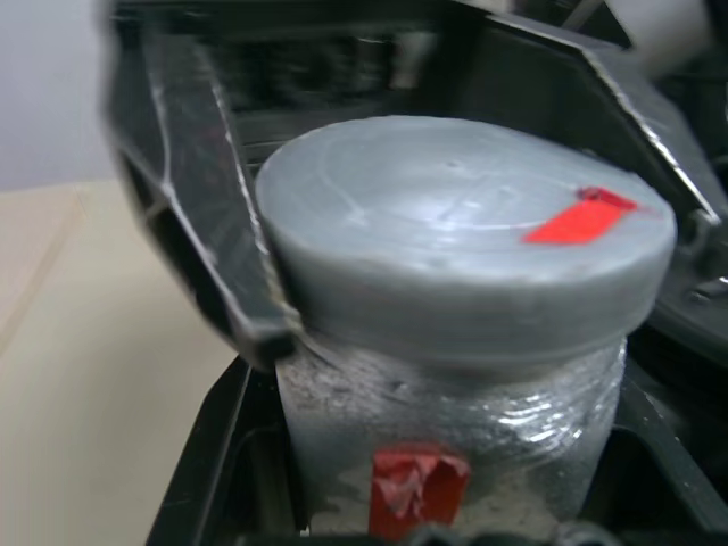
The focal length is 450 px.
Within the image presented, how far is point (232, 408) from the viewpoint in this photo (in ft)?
0.20

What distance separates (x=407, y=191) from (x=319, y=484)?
4.1 cm

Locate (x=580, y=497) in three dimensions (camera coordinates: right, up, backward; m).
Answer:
(0.030, -0.031, -0.062)

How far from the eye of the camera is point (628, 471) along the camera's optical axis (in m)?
0.06

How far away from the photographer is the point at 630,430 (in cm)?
5.8

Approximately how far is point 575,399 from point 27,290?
0.46 m

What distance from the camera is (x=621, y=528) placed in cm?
6.1

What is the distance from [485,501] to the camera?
56 mm

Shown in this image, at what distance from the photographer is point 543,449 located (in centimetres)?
5.4

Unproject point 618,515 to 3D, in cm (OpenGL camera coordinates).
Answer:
(3.5, -3.4, -6.2)

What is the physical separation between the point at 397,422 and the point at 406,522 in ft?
0.05

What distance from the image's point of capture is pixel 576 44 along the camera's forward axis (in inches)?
2.58

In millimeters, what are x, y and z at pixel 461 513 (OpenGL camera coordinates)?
(12, -30, -57)

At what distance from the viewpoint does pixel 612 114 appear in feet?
0.20

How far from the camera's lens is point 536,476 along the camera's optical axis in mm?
56

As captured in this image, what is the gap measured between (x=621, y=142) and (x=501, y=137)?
0.65 inches

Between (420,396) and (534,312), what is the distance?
0.02 m
